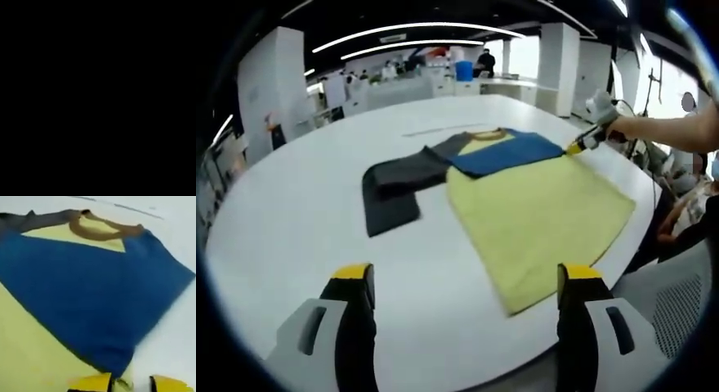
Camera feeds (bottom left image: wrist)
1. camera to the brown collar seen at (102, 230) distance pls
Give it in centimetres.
26.0
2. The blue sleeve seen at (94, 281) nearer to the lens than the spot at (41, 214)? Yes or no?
Yes.
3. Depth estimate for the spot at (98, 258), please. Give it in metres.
0.216
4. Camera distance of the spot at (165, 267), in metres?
0.196
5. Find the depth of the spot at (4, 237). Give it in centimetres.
28.1
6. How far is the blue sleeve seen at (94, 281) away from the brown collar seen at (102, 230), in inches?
4.4
